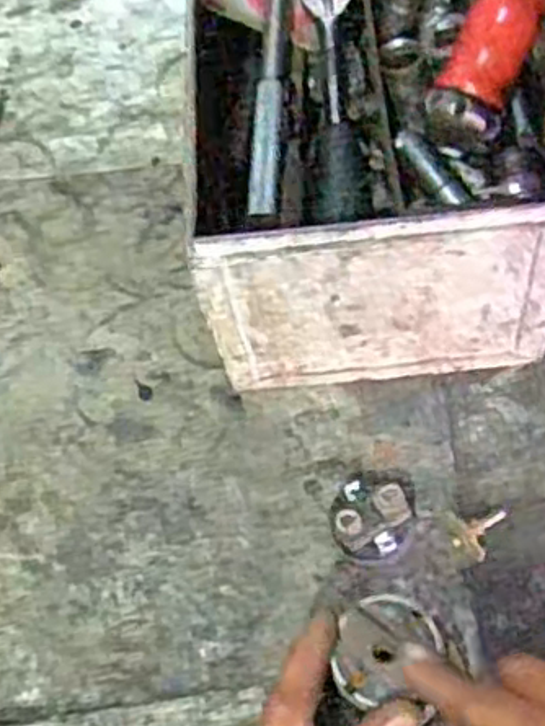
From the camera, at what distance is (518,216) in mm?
452

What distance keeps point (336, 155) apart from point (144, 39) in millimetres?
226

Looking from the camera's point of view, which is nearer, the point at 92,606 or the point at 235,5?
the point at 92,606

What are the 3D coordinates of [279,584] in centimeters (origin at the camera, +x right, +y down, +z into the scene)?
(0.4, 12.0, 52.9)

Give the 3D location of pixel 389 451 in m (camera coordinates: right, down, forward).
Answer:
(0.067, 0.051, 0.559)

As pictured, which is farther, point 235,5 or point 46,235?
point 46,235

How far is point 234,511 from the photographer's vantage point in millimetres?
552

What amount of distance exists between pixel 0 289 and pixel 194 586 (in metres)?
0.244

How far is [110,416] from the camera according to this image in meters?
0.598

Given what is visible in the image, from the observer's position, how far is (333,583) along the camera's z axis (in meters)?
0.525

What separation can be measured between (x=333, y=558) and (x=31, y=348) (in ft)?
0.781

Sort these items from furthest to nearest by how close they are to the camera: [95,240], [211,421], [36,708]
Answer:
[95,240], [211,421], [36,708]

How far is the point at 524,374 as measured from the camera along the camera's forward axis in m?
0.571

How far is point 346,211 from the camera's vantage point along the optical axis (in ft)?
1.906

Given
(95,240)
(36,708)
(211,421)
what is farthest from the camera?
(95,240)

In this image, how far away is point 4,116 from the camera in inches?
28.39

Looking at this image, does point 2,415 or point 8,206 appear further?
point 8,206

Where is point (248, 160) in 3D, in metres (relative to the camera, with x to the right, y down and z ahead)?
(-0.013, -0.116, 0.562)

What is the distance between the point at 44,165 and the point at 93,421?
0.202m

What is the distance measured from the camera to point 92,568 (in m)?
0.552

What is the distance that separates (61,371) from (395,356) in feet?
0.687

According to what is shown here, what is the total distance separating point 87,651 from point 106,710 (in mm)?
35

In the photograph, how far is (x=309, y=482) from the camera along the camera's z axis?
1.820 feet
